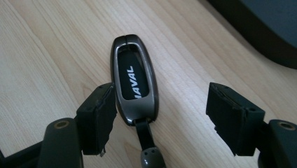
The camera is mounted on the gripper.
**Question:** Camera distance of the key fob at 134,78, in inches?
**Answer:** Somewhere near 5.8in.

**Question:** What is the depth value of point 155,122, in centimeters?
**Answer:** 15.0cm.

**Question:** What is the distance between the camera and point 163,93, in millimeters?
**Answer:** Close to 155mm.

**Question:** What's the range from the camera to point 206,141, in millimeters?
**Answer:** Roughly 146mm.

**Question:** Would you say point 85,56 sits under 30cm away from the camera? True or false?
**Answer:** True.

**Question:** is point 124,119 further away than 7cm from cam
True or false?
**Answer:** True.

